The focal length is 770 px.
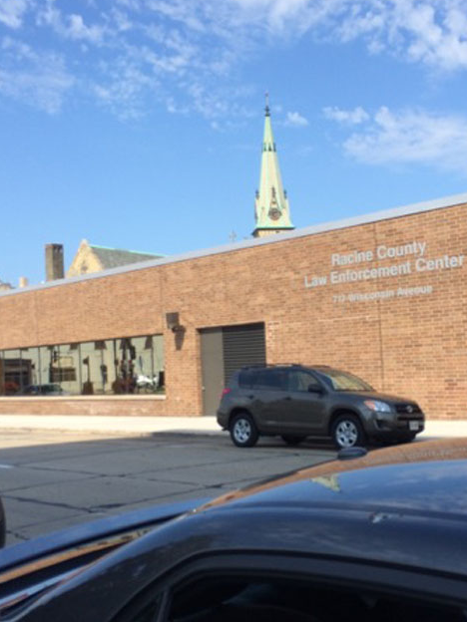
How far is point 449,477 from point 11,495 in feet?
30.0

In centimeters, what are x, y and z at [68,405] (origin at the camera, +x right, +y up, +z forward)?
(-625, -358, 2914)

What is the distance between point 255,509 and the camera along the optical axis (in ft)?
5.62

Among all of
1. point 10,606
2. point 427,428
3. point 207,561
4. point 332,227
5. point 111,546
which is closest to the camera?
point 207,561

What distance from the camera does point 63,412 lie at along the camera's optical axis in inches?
1158

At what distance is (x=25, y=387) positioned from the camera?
105ft

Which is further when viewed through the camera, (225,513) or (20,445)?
(20,445)

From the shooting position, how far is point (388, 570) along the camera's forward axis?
1.34 m

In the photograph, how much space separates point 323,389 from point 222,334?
9474 millimetres

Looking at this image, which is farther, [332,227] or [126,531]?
[332,227]

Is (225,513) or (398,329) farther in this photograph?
(398,329)

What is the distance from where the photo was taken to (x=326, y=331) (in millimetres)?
20583

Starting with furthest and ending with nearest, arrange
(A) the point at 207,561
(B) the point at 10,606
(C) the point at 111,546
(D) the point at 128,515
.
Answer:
(D) the point at 128,515 → (C) the point at 111,546 → (B) the point at 10,606 → (A) the point at 207,561

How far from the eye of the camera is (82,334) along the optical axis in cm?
2858

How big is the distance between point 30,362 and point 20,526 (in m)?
24.6

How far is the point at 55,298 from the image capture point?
30.0m

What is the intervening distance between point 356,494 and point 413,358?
17476mm

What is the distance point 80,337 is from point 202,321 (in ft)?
22.1

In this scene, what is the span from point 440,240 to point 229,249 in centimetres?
710

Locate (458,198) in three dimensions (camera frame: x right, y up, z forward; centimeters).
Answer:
(527, 263, 1782)

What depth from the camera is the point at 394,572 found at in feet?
4.37

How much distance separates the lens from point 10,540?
23.5 feet

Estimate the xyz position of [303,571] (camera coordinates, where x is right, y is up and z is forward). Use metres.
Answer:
(0.14, -0.50, 1.46)
